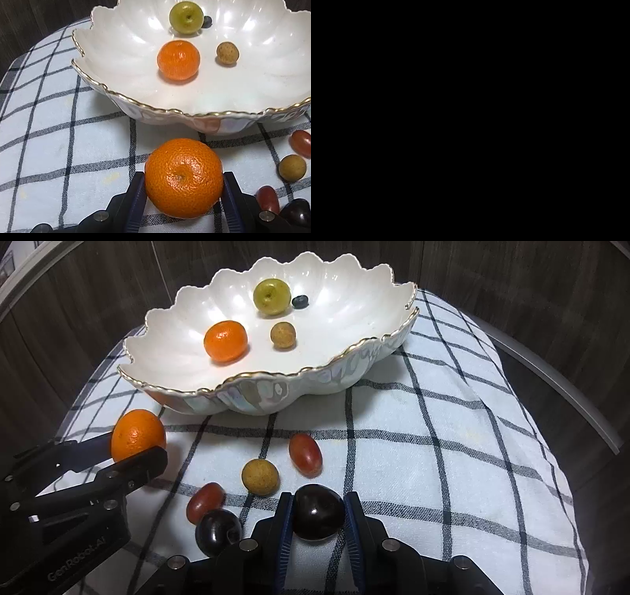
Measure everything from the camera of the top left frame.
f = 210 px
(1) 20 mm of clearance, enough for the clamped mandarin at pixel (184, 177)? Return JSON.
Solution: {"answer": false}
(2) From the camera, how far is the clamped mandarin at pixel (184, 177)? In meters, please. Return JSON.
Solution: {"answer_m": 0.103}
